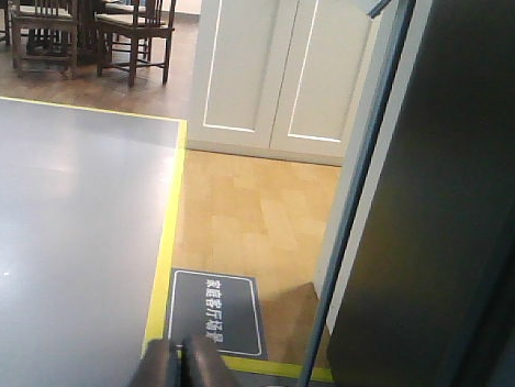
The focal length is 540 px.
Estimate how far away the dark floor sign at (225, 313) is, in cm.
169.5
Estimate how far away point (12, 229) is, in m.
2.099
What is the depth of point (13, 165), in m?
2.680
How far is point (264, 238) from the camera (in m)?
2.228
